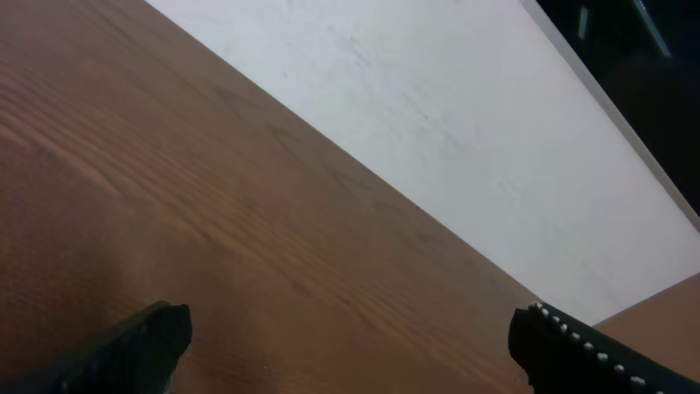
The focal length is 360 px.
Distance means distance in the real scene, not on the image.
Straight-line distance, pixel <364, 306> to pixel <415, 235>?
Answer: Approx. 0.247 meters.
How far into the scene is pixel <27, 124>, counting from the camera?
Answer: Approx. 0.256 meters.
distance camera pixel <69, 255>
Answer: Approx. 0.217 meters.
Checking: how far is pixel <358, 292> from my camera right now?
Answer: Approx. 0.392 meters.
